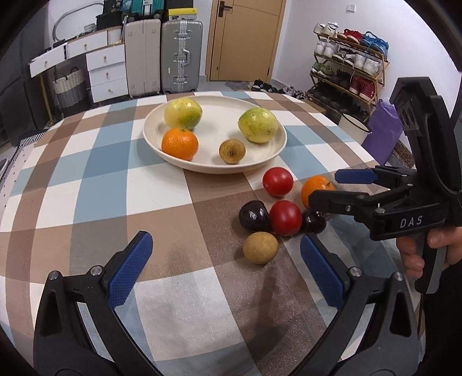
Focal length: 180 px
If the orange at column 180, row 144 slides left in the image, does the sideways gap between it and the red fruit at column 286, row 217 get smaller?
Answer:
no
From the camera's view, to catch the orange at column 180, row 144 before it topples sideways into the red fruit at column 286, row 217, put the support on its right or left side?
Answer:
right
